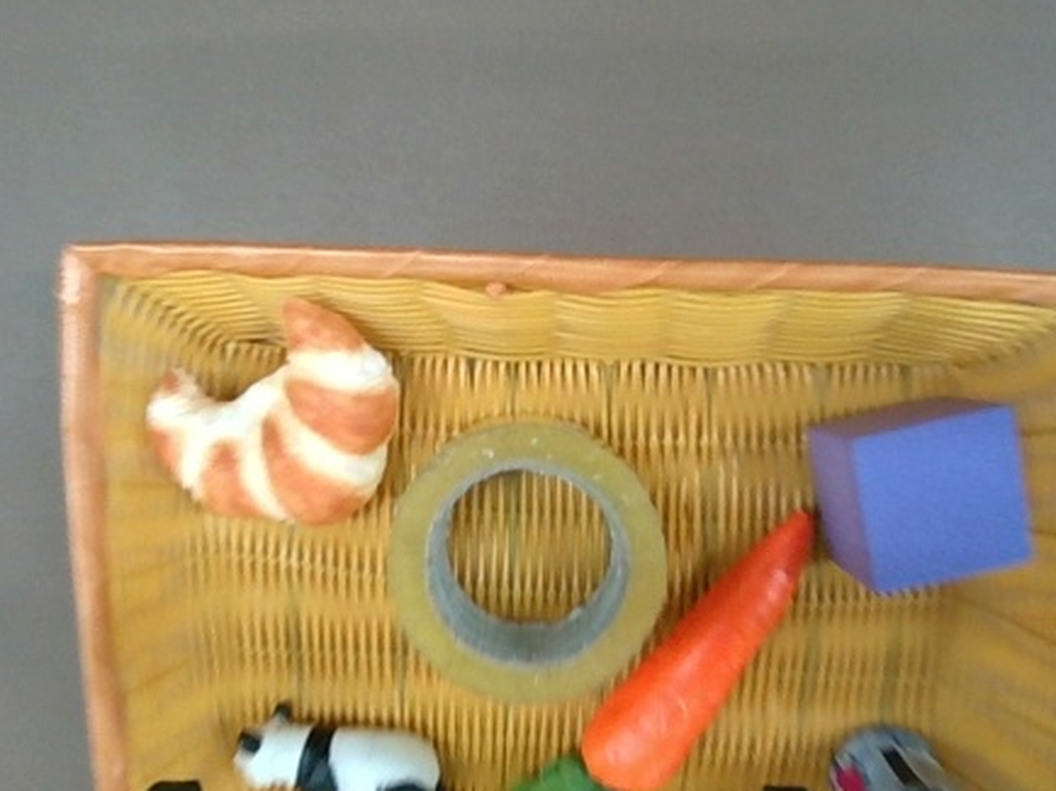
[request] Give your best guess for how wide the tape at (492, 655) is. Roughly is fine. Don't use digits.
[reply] eleven centimetres
